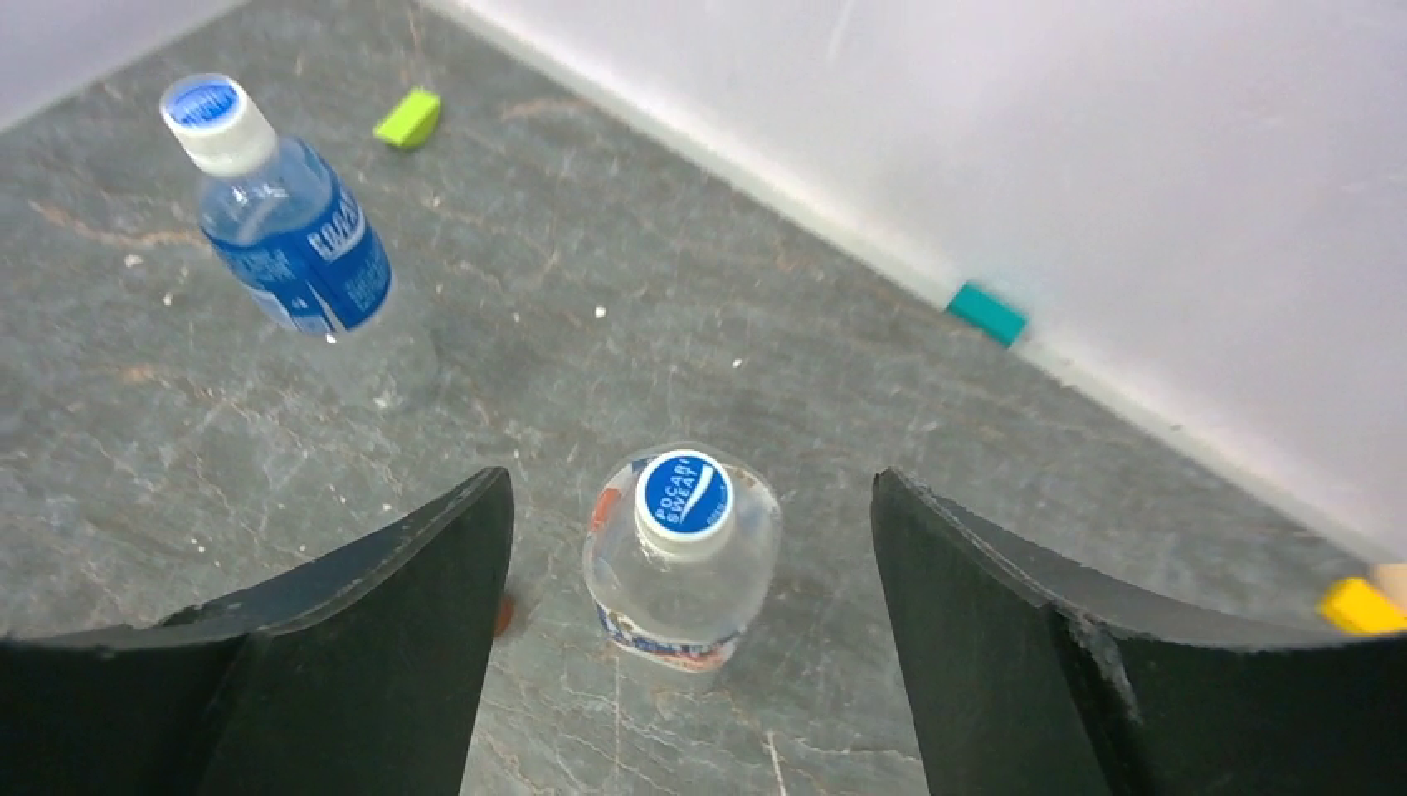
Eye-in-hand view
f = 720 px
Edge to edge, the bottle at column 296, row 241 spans 6.0 cm.
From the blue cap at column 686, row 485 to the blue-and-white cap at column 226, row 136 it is 21.8 cm.
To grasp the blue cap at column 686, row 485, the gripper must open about 2.8 cm.
